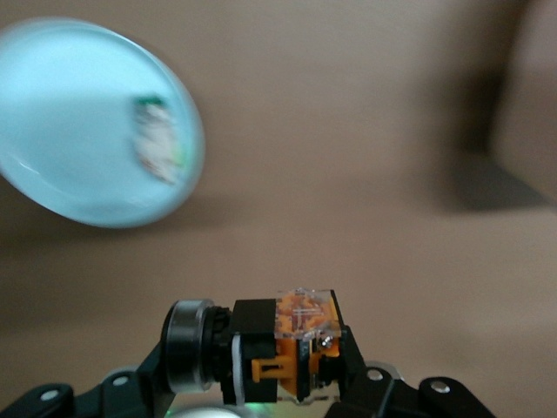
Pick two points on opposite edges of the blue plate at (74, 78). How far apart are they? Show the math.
Physical span ≈ 18.5 cm
Edge pixels: (102, 28), (102, 225)
Span in the image = 225 − 28 = 197 px
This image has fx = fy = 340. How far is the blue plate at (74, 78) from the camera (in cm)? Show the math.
Depth = focal length × physical span / span in the image = 340 × 18.5 / 197 = 31.9 cm
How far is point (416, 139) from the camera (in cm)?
37.2
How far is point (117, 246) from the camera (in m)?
0.38
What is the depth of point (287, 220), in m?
0.40
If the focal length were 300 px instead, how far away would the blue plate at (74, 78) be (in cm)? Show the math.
Depth = focal length × physical span / span in the image = 300 × 18.5 / 197 = 28.2 cm
